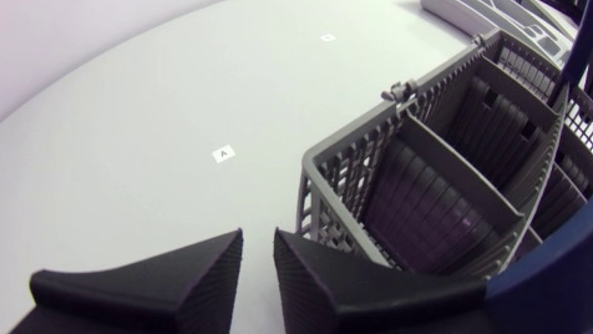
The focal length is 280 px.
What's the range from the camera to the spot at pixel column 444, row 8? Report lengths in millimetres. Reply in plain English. The z-distance from the camera to the spot at pixel column 444, row 8 is 396 mm.
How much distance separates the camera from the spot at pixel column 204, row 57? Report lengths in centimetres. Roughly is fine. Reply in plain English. The distance between the lens and the spot at pixel column 204, row 57 is 35 cm.
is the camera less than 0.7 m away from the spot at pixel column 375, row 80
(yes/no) Yes
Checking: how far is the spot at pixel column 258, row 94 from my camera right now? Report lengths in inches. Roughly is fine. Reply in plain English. From where the picture was taken, the spot at pixel column 258, row 94 is about 12 in away.
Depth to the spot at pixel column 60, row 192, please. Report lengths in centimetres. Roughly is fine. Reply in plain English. Looking through the camera, the spot at pixel column 60, row 192 is about 22 cm away.
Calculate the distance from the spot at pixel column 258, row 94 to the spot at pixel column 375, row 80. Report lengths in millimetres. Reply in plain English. The vector from the spot at pixel column 258, row 94 to the spot at pixel column 375, row 80 has a length of 134 mm.
